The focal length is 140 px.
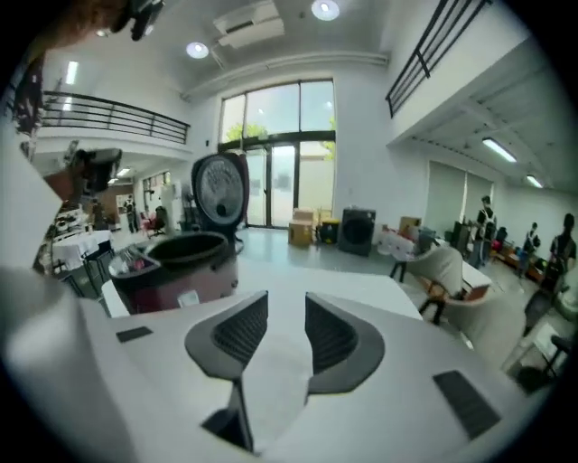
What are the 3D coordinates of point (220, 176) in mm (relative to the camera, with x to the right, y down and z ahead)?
(-215, -162, 400)

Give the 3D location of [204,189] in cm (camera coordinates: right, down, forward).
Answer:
(-30.1, -13.6, 44.1)

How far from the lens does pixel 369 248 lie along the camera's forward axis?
2277 millimetres

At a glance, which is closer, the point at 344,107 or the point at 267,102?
the point at 344,107

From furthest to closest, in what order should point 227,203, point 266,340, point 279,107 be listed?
point 279,107
point 227,203
point 266,340

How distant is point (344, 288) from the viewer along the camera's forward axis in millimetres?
458

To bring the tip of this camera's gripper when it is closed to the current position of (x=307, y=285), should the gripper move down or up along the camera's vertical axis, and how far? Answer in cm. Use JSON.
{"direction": "down", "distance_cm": 16.7}

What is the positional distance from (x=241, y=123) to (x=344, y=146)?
10.186ft

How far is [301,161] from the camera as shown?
334.6 centimetres

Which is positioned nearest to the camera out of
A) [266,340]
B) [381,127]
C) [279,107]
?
[266,340]

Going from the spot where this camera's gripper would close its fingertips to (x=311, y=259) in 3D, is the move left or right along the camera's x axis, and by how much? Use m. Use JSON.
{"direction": "right", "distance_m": 0.421}

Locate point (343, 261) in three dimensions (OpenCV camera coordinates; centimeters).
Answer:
(96.5, 59.9, 219.3)

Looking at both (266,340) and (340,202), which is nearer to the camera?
(266,340)

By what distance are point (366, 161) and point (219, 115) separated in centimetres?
465.0

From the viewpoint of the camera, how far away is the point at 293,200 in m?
3.64

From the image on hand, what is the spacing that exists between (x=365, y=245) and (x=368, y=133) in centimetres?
256.6

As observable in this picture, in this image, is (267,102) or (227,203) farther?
(267,102)

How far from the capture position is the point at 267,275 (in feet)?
1.79

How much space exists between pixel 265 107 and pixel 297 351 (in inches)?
191.55

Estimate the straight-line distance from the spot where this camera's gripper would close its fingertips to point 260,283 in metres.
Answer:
0.43

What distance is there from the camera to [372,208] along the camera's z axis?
289.4 centimetres

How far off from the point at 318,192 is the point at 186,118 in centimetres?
519.8

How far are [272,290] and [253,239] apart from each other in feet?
9.44

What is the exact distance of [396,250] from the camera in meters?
2.24

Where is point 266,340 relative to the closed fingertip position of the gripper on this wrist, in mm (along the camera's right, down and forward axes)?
(-42, 220, 162)

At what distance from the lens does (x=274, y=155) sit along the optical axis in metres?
3.47

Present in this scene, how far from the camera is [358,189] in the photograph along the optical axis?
2.90m
